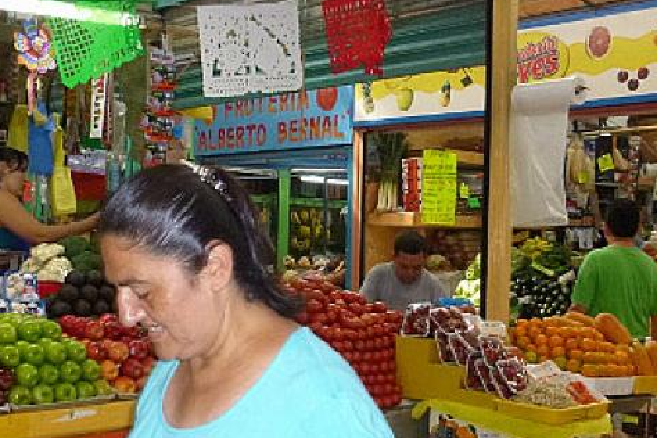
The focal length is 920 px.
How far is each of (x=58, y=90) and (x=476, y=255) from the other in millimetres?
6038

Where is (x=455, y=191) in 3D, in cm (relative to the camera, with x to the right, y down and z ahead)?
(129, -27, 950)

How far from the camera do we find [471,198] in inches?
404

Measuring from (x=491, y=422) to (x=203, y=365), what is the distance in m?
2.91

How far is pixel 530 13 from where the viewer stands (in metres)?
9.23

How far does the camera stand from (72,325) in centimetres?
373

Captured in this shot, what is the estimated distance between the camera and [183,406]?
4.79ft

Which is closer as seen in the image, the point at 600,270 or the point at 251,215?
the point at 251,215

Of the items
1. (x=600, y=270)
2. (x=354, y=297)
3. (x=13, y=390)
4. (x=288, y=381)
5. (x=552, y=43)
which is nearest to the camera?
(x=288, y=381)

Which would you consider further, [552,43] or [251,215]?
[552,43]

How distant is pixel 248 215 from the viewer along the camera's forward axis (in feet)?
5.01

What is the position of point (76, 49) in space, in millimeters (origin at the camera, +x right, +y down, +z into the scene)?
(-1419, -954, 5180)

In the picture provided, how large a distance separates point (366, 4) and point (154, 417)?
437 centimetres

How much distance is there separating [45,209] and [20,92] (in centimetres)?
197

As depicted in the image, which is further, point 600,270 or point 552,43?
point 552,43

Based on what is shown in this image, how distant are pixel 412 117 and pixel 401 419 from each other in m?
5.69

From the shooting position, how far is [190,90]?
968cm

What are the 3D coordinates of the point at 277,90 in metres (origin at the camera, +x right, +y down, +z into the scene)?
(-0.29, -0.73, 5.26)

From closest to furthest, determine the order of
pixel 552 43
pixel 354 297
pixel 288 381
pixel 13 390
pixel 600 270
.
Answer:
pixel 288 381 < pixel 13 390 < pixel 354 297 < pixel 600 270 < pixel 552 43

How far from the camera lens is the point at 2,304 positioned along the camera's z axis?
4057 millimetres

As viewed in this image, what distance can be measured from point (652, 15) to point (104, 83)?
516 cm

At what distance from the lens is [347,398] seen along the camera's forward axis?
4.35ft

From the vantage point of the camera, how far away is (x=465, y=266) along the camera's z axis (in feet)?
35.9
